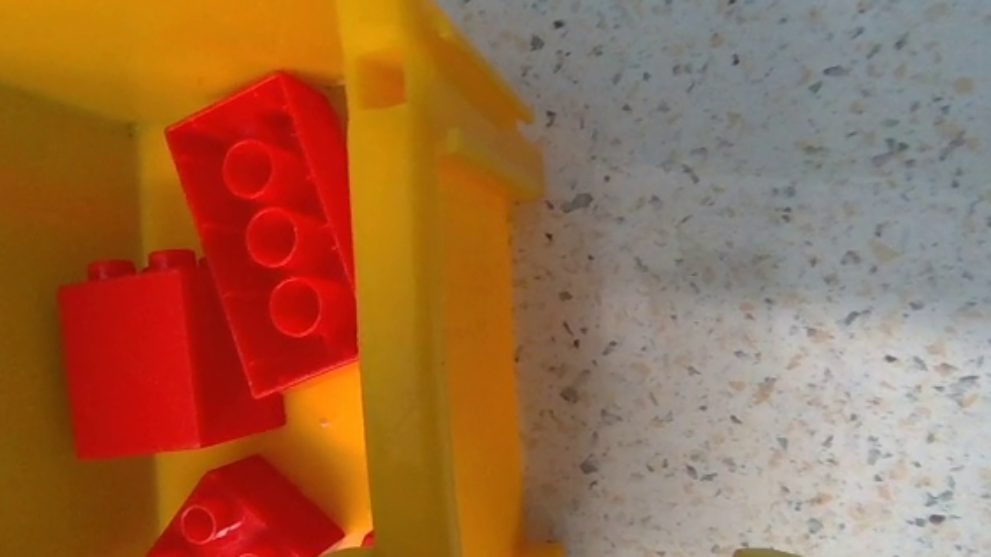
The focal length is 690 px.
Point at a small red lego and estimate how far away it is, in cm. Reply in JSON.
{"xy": [259, 157], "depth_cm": 15.0}
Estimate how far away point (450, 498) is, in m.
0.087
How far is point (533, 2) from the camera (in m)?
0.159
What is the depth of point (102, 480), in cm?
16.3
